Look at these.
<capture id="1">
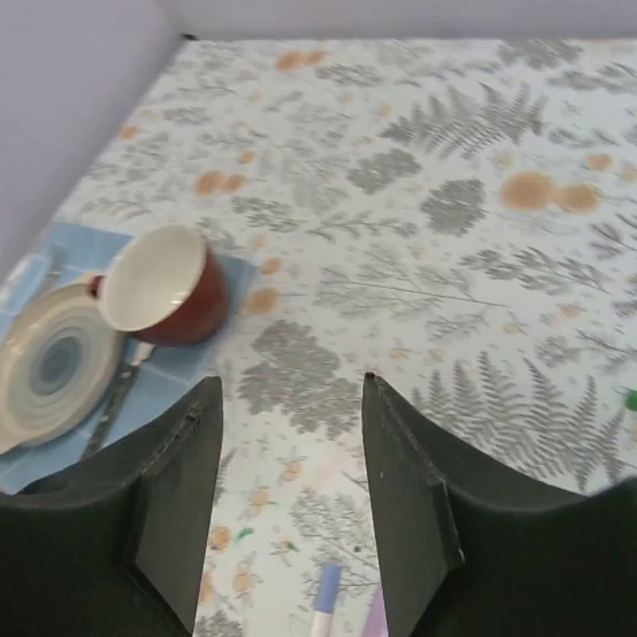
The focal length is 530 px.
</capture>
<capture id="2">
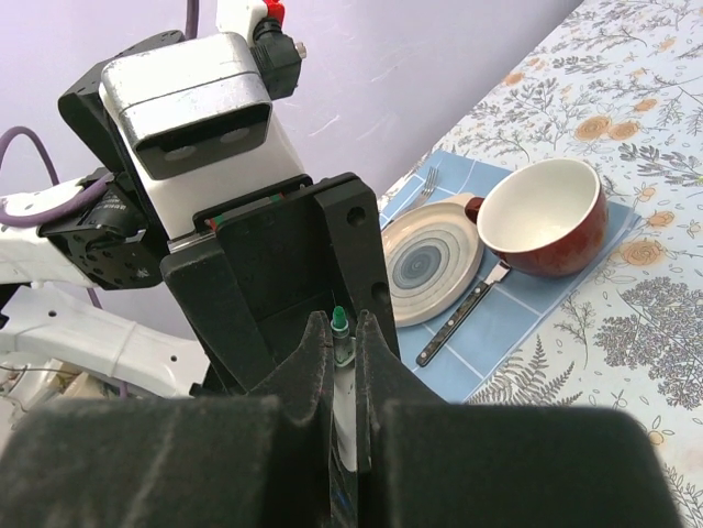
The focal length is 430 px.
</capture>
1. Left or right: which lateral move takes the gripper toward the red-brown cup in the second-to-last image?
Left
